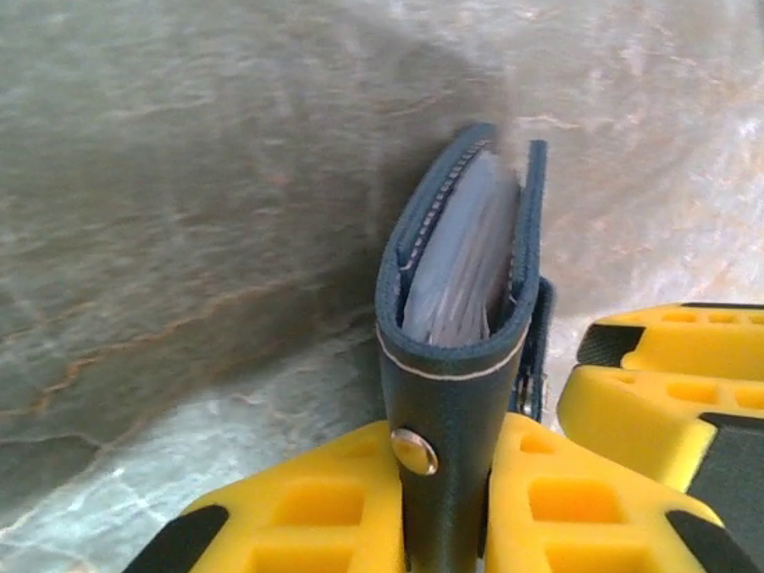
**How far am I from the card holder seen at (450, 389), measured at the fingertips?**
The fingertips are 0.040 m from the card holder seen at (450, 389).

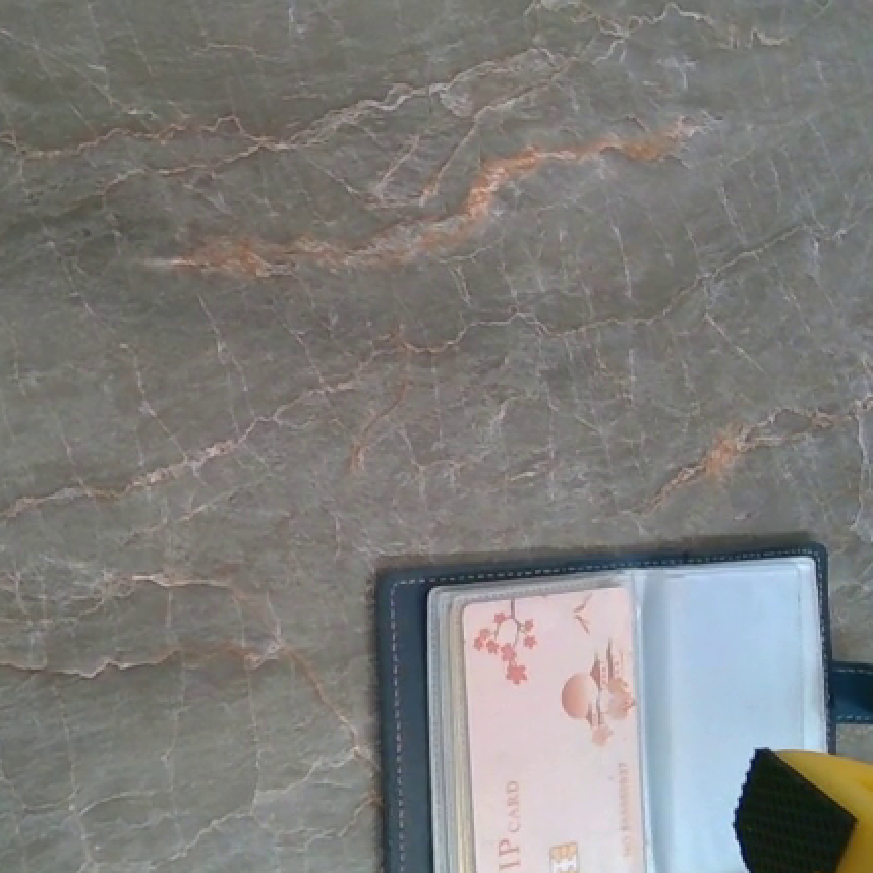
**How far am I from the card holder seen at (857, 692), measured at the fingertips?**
The fingertips are 0.241 m from the card holder seen at (857, 692).

